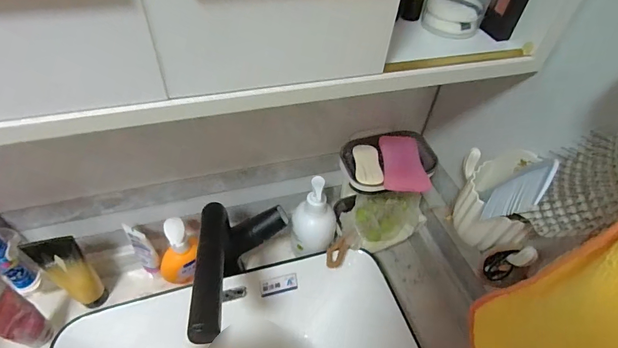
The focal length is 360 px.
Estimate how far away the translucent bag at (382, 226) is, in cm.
59.2
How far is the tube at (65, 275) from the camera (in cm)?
50.8
